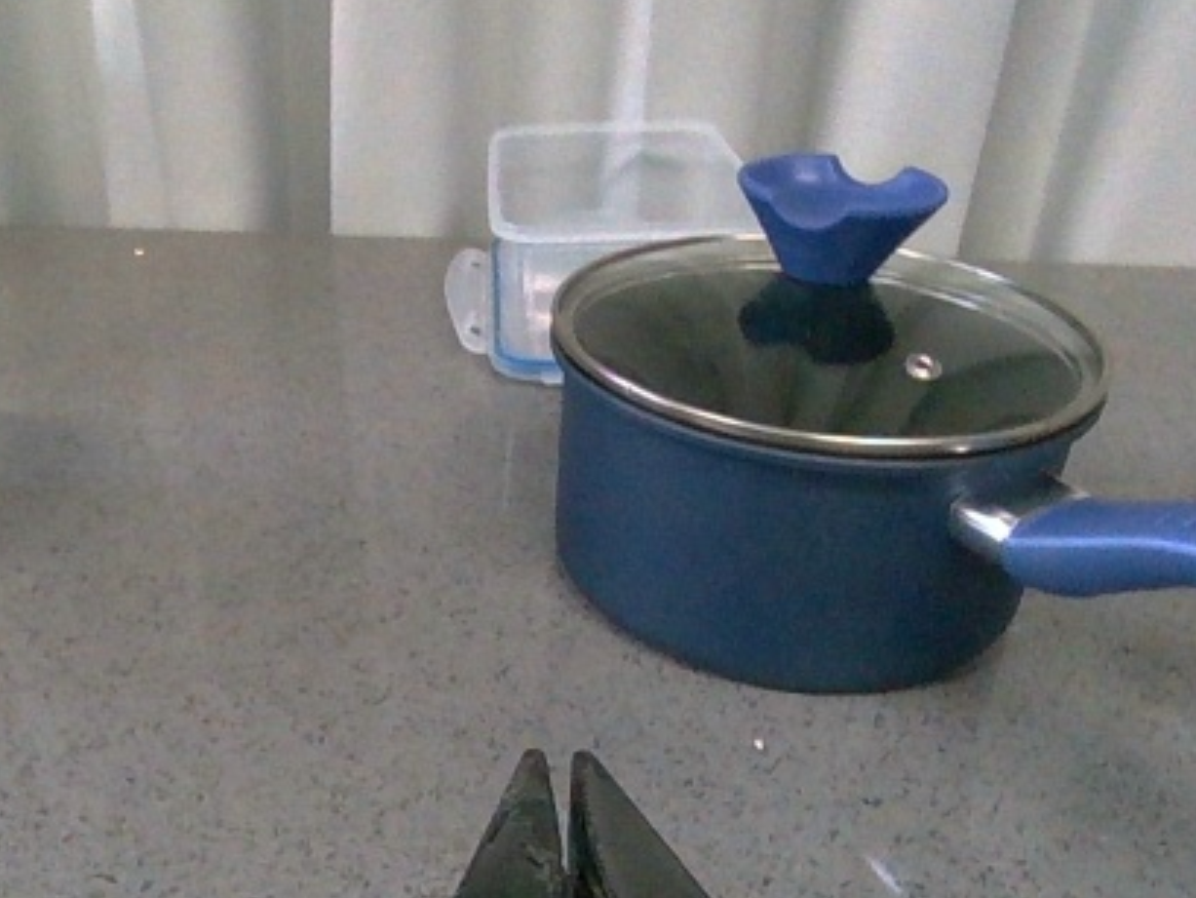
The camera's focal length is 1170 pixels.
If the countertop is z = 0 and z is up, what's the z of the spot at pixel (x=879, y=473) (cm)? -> 8.0 cm.
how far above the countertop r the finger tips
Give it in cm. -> 14.7 cm.
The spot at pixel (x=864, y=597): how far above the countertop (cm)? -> 4.0 cm.
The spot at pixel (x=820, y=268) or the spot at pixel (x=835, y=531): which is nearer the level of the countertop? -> The spot at pixel (x=835, y=531).
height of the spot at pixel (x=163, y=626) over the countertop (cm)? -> 0.0 cm.
